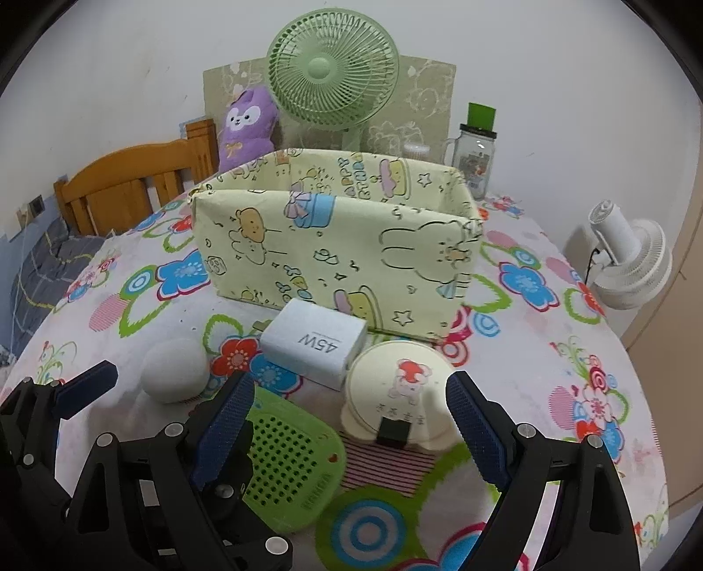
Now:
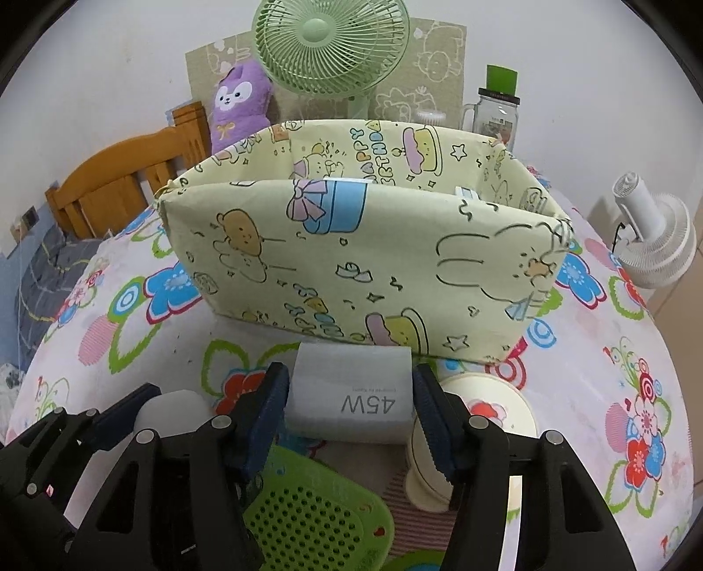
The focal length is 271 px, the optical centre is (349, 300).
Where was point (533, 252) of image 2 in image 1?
[449, 241]
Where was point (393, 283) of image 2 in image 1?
[353, 266]
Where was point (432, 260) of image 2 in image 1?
[378, 248]
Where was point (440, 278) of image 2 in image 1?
[384, 261]
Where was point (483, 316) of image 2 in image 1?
[420, 294]
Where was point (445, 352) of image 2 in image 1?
[396, 327]
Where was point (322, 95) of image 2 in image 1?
[321, 126]
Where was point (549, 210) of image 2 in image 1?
[469, 214]
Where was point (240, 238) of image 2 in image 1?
[250, 229]
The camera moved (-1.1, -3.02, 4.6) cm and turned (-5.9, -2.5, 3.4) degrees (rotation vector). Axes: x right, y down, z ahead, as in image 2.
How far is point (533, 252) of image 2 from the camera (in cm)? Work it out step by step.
Match in image 1: (449, 241)
Lens distortion: too large to triangulate
Depth by eye ≈ 8.1 cm
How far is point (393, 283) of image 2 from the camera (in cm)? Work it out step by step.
Match in image 1: (353, 266)
Lens distortion: small
Corrected for the turn = (353, 266) rotated by (5.9, 2.5, -3.4) degrees = (362, 237)
Disparity in y = 237 - 283 = -46 px
Pixels from centre = 237 - 300 = -63 px
Depth = (focal length · move down - pixels from centre · move ahead) / disparity = (271 · (-3.02) - (-63) · 4.6) / (-46) = (-818.42 - (-289.8)) / (-46) = -528.62 / (-46) = 11.5 cm
